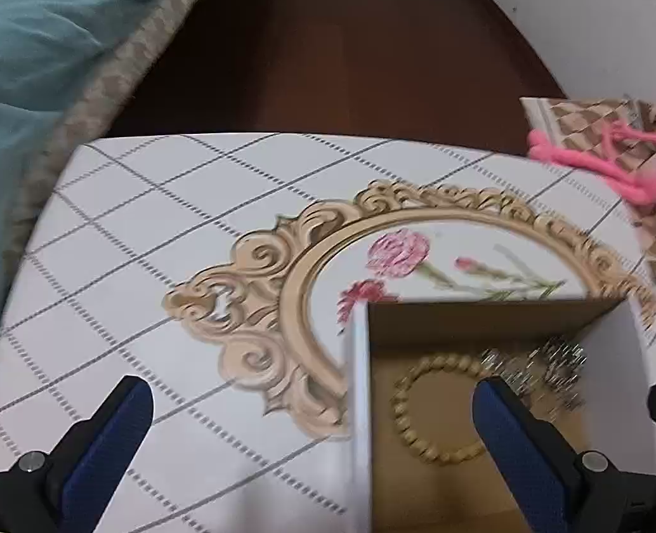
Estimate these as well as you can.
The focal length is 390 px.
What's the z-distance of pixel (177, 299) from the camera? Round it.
roughly 10 inches
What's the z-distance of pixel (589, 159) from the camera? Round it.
roughly 26 inches
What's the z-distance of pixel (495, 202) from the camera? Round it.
roughly 12 inches
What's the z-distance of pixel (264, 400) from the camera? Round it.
roughly 9 inches
